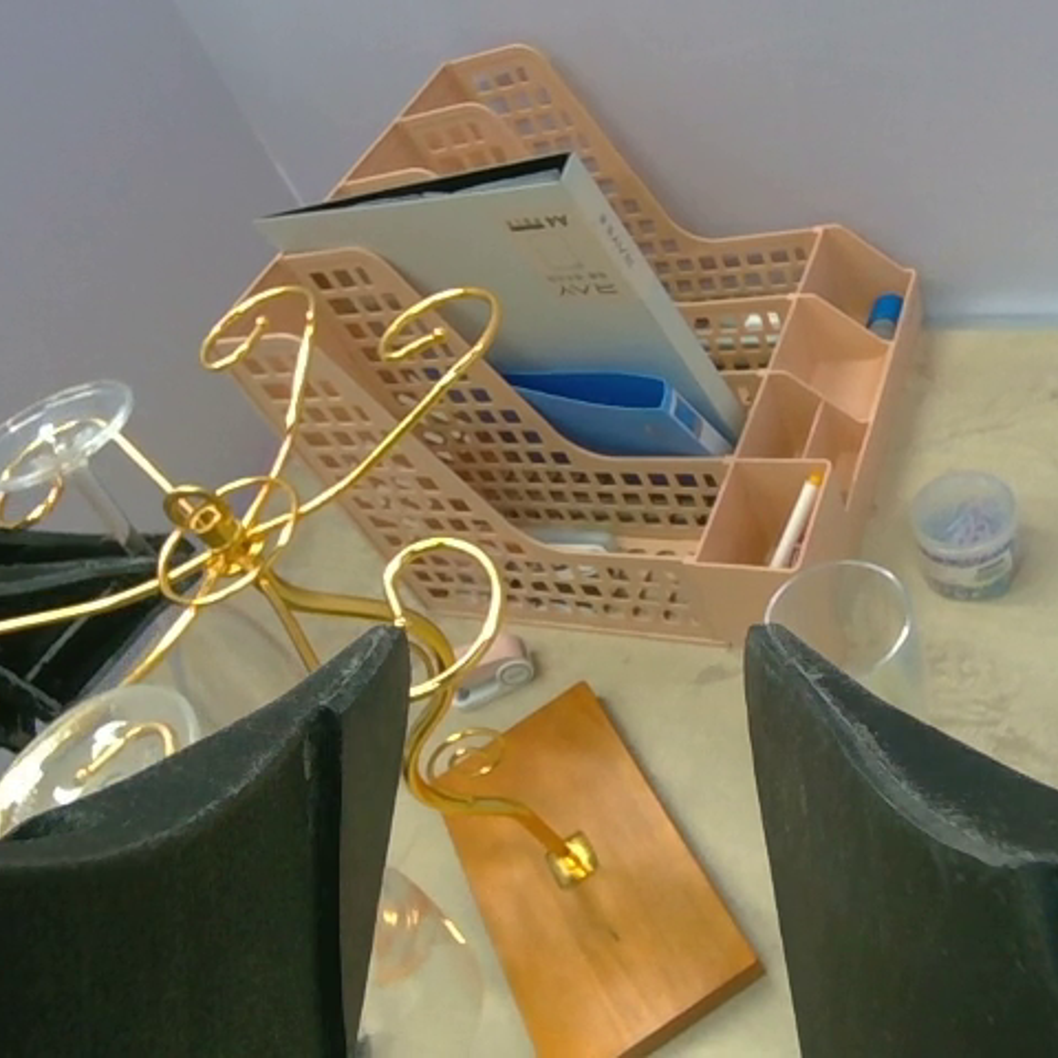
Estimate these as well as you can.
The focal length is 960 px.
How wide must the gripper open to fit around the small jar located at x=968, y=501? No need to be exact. About 5 centimetres.
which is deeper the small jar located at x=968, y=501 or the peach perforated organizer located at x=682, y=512 The farther one is the peach perforated organizer.
